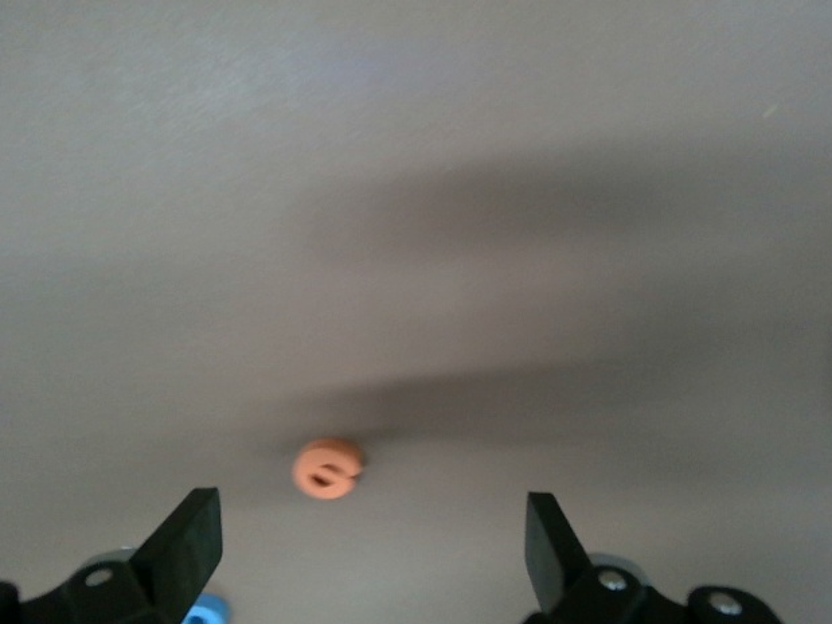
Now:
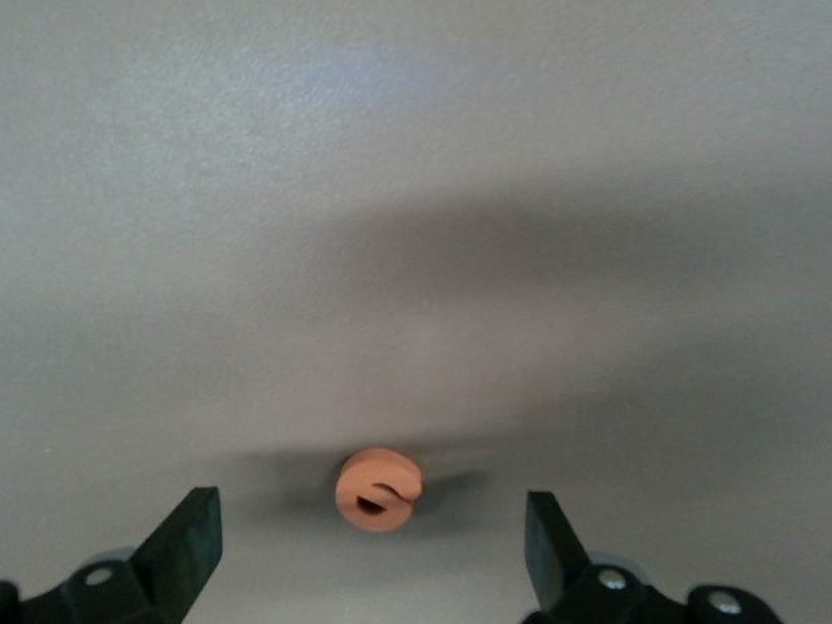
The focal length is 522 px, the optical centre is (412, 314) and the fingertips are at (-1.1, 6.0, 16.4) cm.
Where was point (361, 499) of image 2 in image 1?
[313, 477]
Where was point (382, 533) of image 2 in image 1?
[330, 499]
